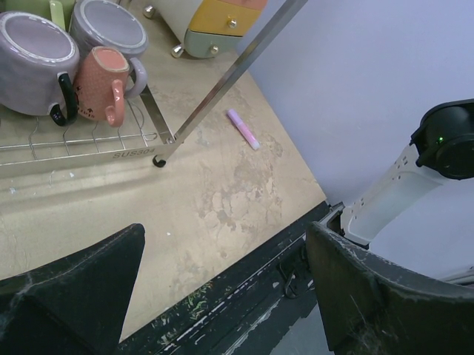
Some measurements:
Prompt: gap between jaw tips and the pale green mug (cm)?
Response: About 39.8 centimeters

